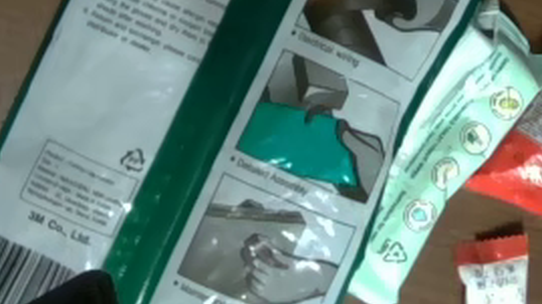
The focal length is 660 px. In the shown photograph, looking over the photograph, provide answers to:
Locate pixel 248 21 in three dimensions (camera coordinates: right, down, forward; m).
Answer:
(-0.007, -0.046, 0.230)

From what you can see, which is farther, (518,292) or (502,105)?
(518,292)

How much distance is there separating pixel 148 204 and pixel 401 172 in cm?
9.2

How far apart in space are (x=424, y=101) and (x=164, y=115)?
3.68 inches

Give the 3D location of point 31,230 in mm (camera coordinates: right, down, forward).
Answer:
(-81, 26, 247)

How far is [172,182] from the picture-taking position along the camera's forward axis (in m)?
0.238

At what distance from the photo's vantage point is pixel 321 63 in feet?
0.743

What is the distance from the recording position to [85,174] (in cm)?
24.3

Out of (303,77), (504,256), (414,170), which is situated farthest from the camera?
(504,256)

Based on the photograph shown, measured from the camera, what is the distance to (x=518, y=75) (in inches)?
9.57

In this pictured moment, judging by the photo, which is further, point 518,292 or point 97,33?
point 518,292

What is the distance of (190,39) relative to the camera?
234 mm

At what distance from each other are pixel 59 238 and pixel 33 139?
35mm

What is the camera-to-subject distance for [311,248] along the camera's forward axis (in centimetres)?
23.6

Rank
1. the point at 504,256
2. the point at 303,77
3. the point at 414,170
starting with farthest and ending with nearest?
the point at 504,256, the point at 414,170, the point at 303,77

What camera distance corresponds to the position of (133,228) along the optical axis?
9.50 inches

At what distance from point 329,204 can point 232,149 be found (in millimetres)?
39

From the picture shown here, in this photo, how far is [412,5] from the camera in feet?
0.735

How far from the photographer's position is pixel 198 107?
0.770 feet

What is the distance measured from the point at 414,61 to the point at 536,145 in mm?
69

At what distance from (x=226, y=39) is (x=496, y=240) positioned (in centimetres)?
14.5

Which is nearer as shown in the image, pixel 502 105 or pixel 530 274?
pixel 502 105

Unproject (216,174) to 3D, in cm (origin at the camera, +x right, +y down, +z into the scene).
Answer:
(-1.8, 0.7, 23.4)
